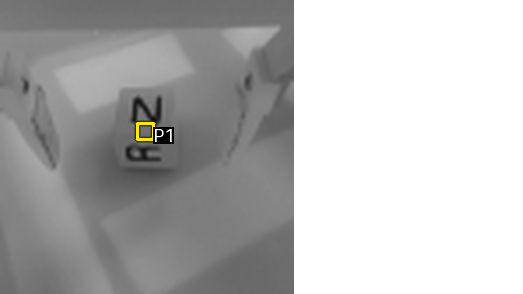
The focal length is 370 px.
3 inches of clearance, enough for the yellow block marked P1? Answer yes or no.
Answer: yes
